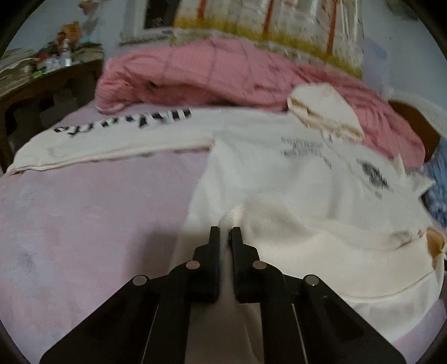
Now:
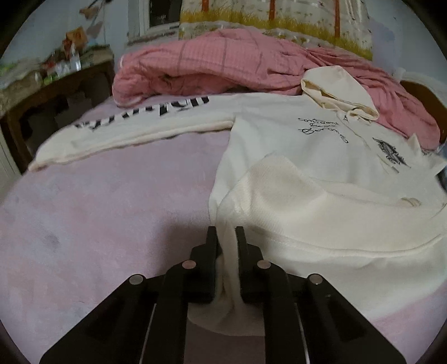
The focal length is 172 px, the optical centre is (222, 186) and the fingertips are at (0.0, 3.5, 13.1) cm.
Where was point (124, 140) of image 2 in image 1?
[101, 152]
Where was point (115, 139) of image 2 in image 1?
[92, 149]
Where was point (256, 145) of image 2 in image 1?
[236, 169]
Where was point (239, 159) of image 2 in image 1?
[215, 186]
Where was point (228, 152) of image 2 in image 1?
[205, 177]
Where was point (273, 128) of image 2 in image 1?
[254, 150]
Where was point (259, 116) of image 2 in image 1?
[240, 136]
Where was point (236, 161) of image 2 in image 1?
[212, 189]
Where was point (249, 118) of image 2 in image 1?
[229, 139]
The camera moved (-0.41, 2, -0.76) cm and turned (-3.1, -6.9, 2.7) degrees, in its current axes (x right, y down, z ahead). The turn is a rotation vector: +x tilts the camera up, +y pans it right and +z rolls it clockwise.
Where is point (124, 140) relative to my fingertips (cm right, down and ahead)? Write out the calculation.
Match in image 1: (101, 152)
Lens distortion: too large to triangulate
Estimated depth ≈ 23.5 cm
Right of the camera ≈ -15.6 cm
Down from the camera ≈ -7.4 cm
From the fingertips = (right, down, depth) - fingertips = (-15.6, -7.4, 23.5) - (0.0, 3.5, 13.1) = (-15.6, -10.9, 10.4) cm
Between the fingers? no
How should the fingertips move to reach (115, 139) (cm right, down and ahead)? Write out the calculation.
Match in image 1: (92, 149)
Lens distortion: too large to triangulate
Estimated depth ≈ 23.2 cm
Right of the camera ≈ -17.3 cm
Down from the camera ≈ -7.7 cm
From the fingertips = (right, down, depth) - fingertips = (-17.3, -7.7, 23.2) - (0.0, 3.5, 13.1) = (-17.3, -11.2, 10.1) cm
Between the fingers? no
